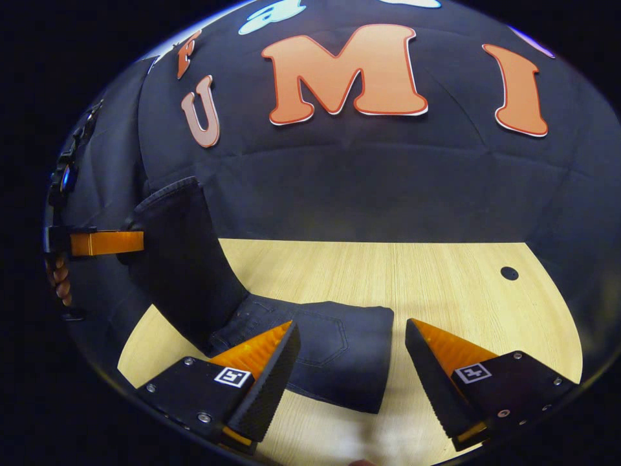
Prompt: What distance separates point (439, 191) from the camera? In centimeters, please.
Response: ~40.7 centimeters

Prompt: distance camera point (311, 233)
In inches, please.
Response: ~25.4 inches

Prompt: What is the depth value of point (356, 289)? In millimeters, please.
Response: ~434 millimeters

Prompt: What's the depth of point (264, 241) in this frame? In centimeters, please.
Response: ~71.7 centimeters

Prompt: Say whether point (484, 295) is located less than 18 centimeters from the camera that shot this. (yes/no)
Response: no

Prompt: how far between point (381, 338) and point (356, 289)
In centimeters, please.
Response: ~15.9 centimeters

